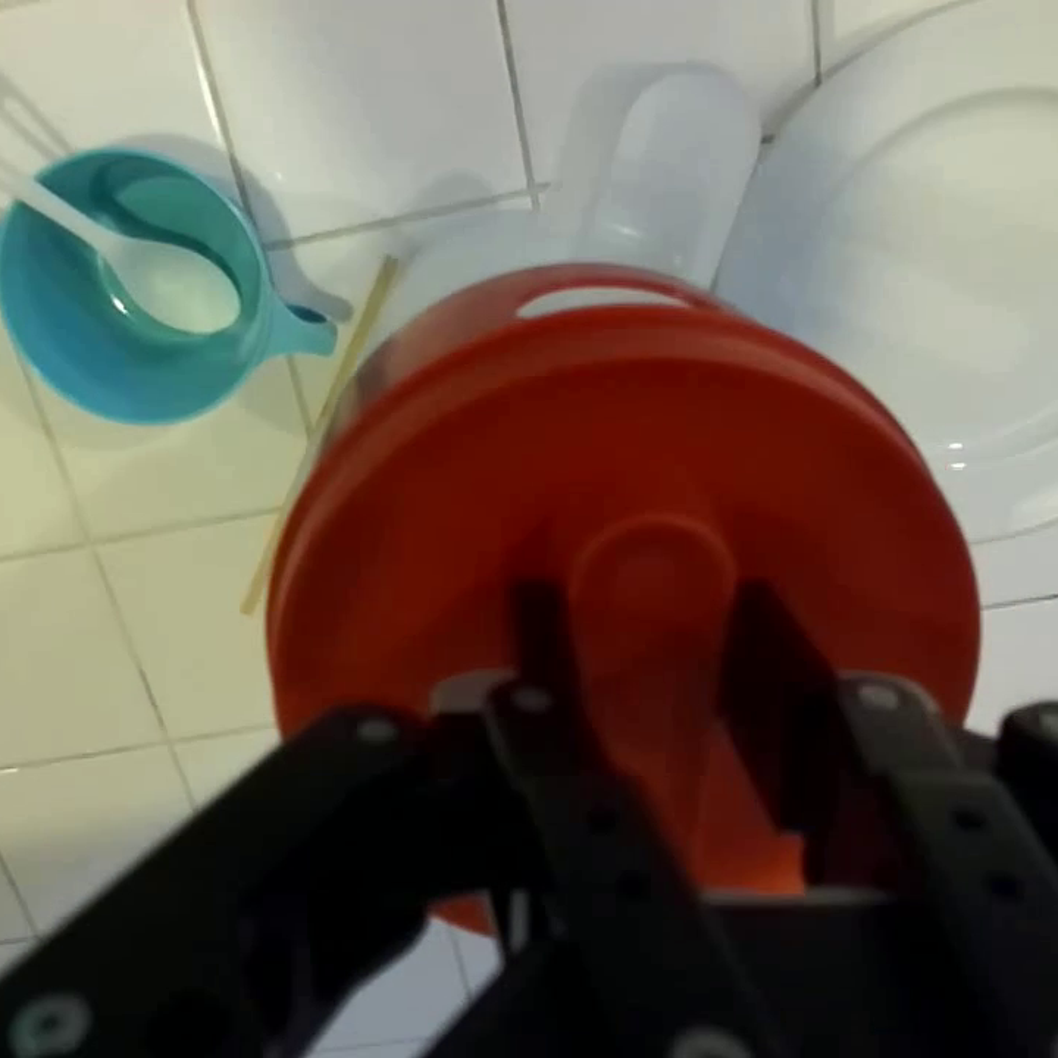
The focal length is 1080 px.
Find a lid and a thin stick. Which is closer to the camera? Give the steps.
Lid: at (631, 453), depth ≈ 15.8 cm
Thin stick: at (388, 266), depth ≈ 43.4 cm
Compare the depths: 15.8 < 43.4
Closer: lid
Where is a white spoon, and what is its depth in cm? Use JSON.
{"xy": [174, 281], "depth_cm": 41.7}
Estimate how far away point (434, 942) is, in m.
0.592
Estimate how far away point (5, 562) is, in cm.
49.6
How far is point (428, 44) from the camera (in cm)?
39.9
